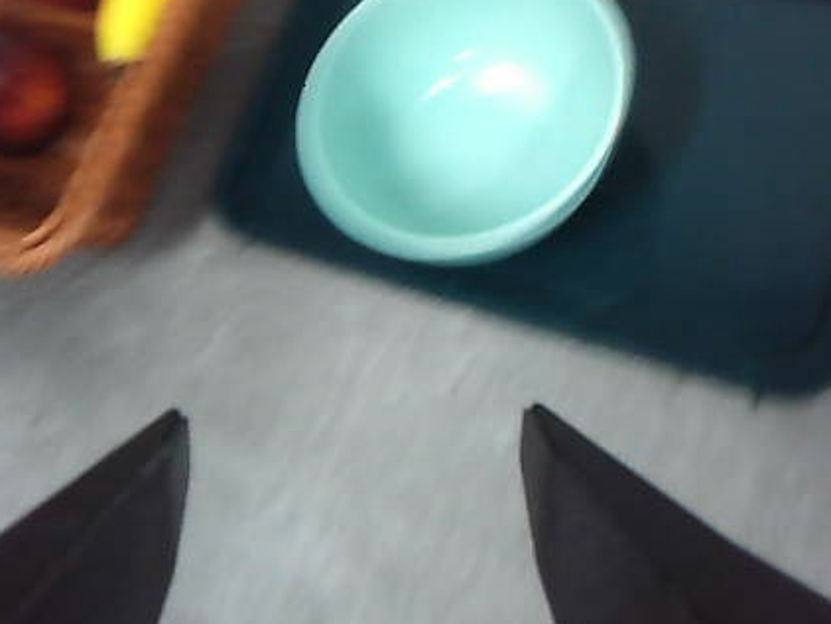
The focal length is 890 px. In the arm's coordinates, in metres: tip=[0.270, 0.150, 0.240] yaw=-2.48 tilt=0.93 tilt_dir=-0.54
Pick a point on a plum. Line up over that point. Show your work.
Plum: at (4, 85)
Spot straight below the gripper: (626, 579)
Gap right in the picture: about -0.240 m
Gap up in the picture: about 0.213 m
Picture right, in the arm's axes = (cos(yaw), sin(yaw)) = (cos(-2.48), sin(-2.48)) = (-0.789, -0.614)
Picture up, in the arm's axes = (-sin(yaw), cos(yaw)) = (0.614, -0.789)
Move = gap right * picture right + gap up * picture up = -0.240 * (-0.789, -0.614) + 0.213 * (0.614, -0.789) = (0.320, -0.021) m
Goal = tip + move = (0.270, 0.150) + (0.320, -0.021) = (0.590, 0.129) m
Length of the move = sqrt(0.320^2 + (-0.021)^2) = 0.321 m
Lined up already (within 0.02 m)? 0.321 >= 0.02, so no
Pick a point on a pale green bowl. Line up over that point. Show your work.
Pale green bowl: at (467, 103)
Spot straight below the gripper: (626, 579)
Gap right in the picture: about -0.038 m
Gap up in the picture: about 0.189 m
Picture right, in the arm's axes = (cos(yaw), sin(yaw)) = (cos(-2.48), sin(-2.48)) = (-0.789, -0.614)
Picture up, in the arm's axes = (-sin(yaw), cos(yaw)) = (0.614, -0.789)
Move = gap right * picture right + gap up * picture up = -0.038 * (-0.789, -0.614) + 0.189 * (0.614, -0.789) = (0.146, -0.126) m
Goal = tip + move = (0.270, 0.150) + (0.146, -0.126) = (0.416, 0.024) m
Length of the move = sqrt(0.146^2 + (-0.126)^2) = 0.193 m
Lined up already (within 0.02 m)? 0.193 >= 0.02, so no
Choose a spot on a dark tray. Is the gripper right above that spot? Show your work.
Dark tray: at (768, 148)
Spot straight below the gripper: (626, 579)
Gap right in the picture: about 0.071 m
Gap up in the picture: about 0.144 m
Picture right, in the arm's axes = (cos(yaw), sin(yaw)) = (cos(-2.48), sin(-2.48)) = (-0.789, -0.614)
Picture up, in the arm's axes = (-sin(yaw), cos(yaw)) = (0.614, -0.789)
Move = gap right * picture right + gap up * picture up = 0.071 * (-0.789, -0.614) + 0.144 * (0.614, -0.789) = (0.032, -0.157) m
Goal = tip + move = (0.270, 0.150) + (0.032, -0.157) = (0.302, -0.007) m
Length of the move = sqrt(0.032^2 + (-0.157)^2) = 0.160 m
Lined up (within 0.02 m)? 0.160 >= 0.02, so no
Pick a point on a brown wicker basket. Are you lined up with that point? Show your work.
Brown wicker basket: at (130, 138)
Spot straight below the gripper: (626, 579)
Gap right in the picture: about -0.167 m
Gap up in the picture: about 0.171 m
Picture right, in the arm's axes = (cos(yaw), sin(yaw)) = (cos(-2.48), sin(-2.48)) = (-0.789, -0.614)
Picture up, in the arm's axes = (-sin(yaw), cos(yaw)) = (0.614, -0.789)
Move = gap right * picture right + gap up * picture up = -0.167 * (-0.789, -0.614) + 0.171 * (0.614, -0.789) = (0.237, -0.032) m
Goal = tip + move = (0.270, 0.150) + (0.237, -0.032) = (0.507, 0.118) m
Length of the move = sqrt(0.237^2 + (-0.032)^2) = 0.239 m
Lined up (within 0.02 m)? 0.239 >= 0.02, so no
